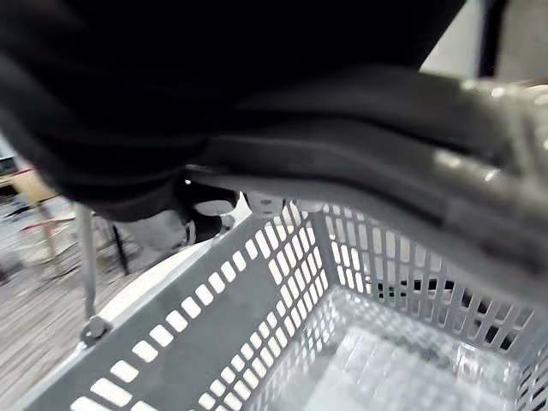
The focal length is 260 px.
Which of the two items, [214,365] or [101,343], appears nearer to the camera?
[101,343]

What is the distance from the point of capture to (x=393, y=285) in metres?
0.283

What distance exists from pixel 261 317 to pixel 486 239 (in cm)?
23.1

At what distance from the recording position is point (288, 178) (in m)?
0.074

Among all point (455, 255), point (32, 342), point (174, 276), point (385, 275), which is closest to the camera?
point (455, 255)

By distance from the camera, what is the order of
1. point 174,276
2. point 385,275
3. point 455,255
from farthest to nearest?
1. point 385,275
2. point 174,276
3. point 455,255

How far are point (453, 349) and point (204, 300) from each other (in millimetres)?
255

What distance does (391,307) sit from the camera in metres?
0.305

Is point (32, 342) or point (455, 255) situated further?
point (32, 342)

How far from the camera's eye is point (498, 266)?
5.8 cm

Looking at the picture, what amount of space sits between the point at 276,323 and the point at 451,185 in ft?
0.832

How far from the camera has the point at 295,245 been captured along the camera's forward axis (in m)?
0.285

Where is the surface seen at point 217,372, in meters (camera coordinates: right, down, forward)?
(-0.042, 0.133, 0.220)

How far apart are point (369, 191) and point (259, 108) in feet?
0.115

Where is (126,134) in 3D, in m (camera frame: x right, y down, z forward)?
(-0.029, -0.017, 0.054)

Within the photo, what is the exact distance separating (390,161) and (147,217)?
69 millimetres

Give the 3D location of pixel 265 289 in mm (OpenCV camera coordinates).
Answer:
(-2, 74, 255)

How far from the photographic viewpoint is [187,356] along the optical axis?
192 millimetres

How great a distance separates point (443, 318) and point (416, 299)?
0.099ft

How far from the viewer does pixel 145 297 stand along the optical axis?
6.69 inches

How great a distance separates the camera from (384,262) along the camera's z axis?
0.892 ft

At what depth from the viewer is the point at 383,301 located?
0.310 m

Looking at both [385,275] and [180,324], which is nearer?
[180,324]
